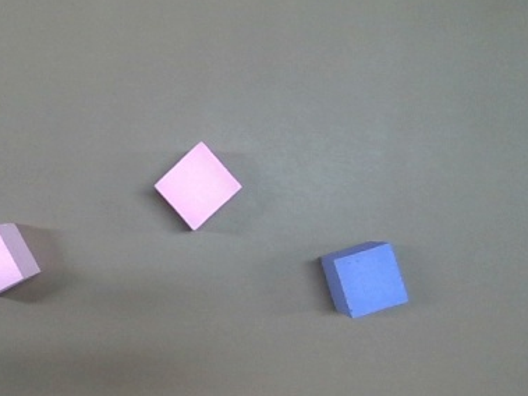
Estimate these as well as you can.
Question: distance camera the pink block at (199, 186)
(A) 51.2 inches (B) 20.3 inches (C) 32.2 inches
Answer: B

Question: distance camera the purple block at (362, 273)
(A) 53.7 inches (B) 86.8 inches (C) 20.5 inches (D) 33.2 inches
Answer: C

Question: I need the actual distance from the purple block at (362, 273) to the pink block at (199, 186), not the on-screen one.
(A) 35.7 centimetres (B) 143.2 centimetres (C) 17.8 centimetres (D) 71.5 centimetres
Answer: C

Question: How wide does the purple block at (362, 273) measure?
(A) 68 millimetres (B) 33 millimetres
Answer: A

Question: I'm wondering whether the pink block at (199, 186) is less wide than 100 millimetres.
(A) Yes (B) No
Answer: A

